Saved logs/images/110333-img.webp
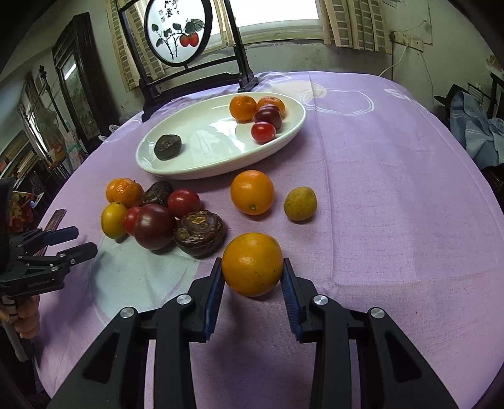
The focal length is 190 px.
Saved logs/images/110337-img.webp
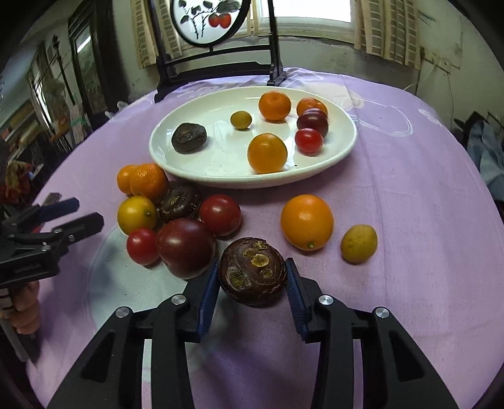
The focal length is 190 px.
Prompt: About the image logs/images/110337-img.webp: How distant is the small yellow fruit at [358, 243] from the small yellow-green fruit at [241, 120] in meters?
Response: 0.204

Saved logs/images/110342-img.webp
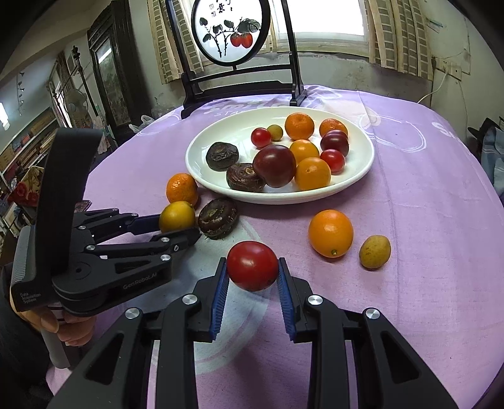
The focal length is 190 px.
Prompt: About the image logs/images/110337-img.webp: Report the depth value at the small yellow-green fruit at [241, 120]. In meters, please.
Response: 0.232

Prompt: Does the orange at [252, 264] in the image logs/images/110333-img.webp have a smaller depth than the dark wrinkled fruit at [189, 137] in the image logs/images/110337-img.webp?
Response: Yes

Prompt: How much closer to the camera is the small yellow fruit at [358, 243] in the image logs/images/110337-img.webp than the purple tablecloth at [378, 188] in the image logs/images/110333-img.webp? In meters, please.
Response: 0.043

